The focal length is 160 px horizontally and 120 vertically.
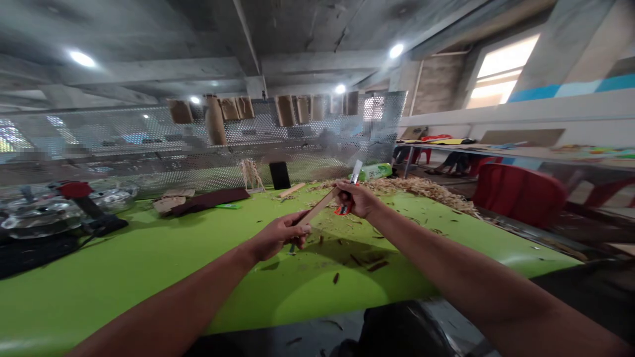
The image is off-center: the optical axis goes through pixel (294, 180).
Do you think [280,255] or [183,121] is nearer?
[280,255]

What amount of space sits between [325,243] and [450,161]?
3933 mm

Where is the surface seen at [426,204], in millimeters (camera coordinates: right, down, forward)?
(436, 104, 520)

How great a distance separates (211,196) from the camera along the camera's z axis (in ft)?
2.357

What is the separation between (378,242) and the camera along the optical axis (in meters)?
0.367

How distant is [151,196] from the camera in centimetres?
75.9

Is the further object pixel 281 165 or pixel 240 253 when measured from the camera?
pixel 281 165

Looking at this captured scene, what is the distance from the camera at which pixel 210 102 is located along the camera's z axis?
1.858ft

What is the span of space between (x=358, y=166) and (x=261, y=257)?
12.60 inches

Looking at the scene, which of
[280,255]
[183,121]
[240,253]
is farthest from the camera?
[183,121]

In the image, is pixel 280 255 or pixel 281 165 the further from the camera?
pixel 281 165

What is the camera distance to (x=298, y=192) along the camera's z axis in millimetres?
706

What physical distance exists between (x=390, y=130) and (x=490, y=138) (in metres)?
1.894

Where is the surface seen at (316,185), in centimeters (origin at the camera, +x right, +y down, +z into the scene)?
(10.5, 2.8, 77.2)

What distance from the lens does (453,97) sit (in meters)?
4.724

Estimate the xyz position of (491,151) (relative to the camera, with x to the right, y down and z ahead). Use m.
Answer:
(1.697, -0.333, 1.350)

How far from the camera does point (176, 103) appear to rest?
54.6 centimetres

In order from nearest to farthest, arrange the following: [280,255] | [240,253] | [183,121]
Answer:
[240,253]
[280,255]
[183,121]

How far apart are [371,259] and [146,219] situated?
0.753 meters

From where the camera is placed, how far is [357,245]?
0.363 m

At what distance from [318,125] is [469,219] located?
7569 mm

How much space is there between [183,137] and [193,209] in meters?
9.138

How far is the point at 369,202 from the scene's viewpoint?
34.1 cm
